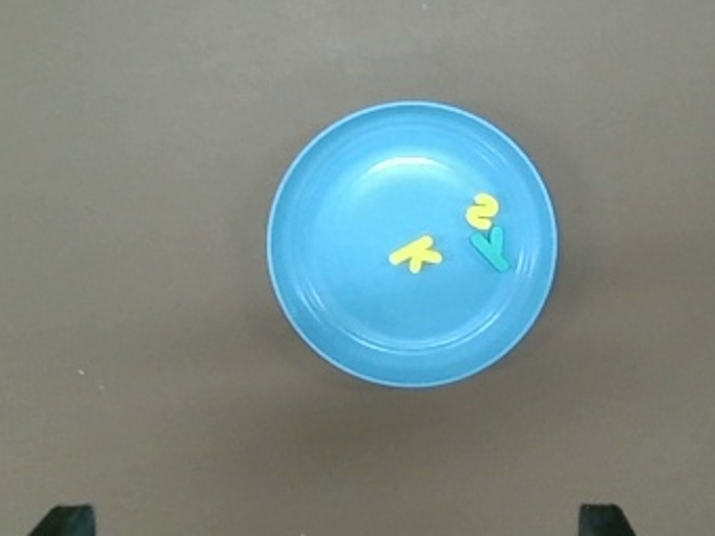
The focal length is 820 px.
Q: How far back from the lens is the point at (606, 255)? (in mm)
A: It's 575 millimeters away.
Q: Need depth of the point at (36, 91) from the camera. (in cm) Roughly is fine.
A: It's roughly 57 centimeters from the lens.
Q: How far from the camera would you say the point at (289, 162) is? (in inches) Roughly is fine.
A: Its depth is about 23 inches.
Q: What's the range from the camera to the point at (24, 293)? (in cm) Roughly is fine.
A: Somewhere near 60 centimeters.
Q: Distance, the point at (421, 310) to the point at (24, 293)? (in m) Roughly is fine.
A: Somewhere around 0.29 meters.
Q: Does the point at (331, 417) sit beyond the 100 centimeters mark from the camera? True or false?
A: false
